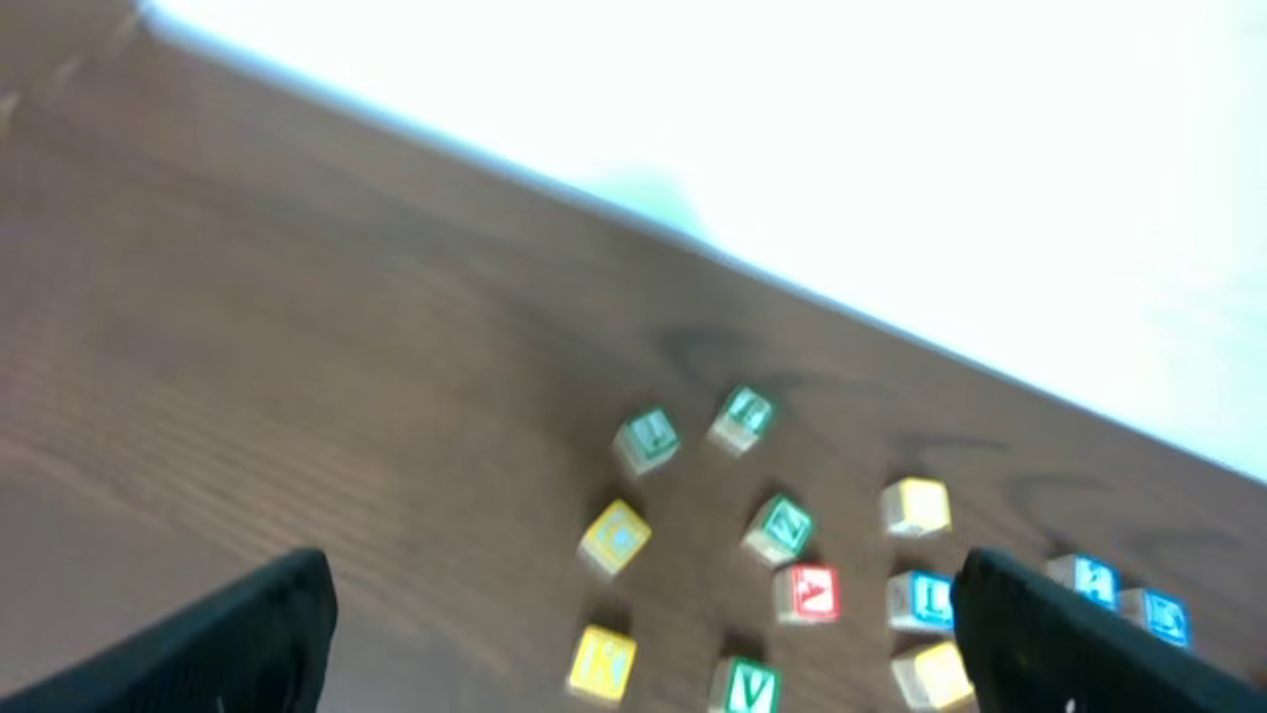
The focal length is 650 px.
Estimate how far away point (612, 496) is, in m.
0.432
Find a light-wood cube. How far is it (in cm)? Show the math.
Pixel: (917, 502)
Edge pixels: (884, 510), (947, 503)
Span in the image = √((947 − 884)² + (510 − 503)²) = 63 px
Physical span ≈ 4.2 cm
Depth = focal length × physical span ÷ span in the image = 650 × 4.2 ÷ 63 = 43.3 cm
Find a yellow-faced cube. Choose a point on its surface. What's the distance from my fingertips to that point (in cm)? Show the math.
Where the fingertips would meet: pixel (633, 585), depth ≈ 9.5 cm
Yellow-faced cube: pixel (618, 533), depth ≈ 39.0 cm
Ahead = object depth − fingertip depth = 39.0 − 9.5 = 29.5 cm
Right of the fingertips ≈ -1.2 cm
Down from the fingertips ≈ 7.3 cm
Straight-line distance = √(ahead² + right² + down²) = √(29.5² + (-1.2)² + 7.3²) = 30.4 cm
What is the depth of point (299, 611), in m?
0.085
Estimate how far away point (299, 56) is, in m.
0.541
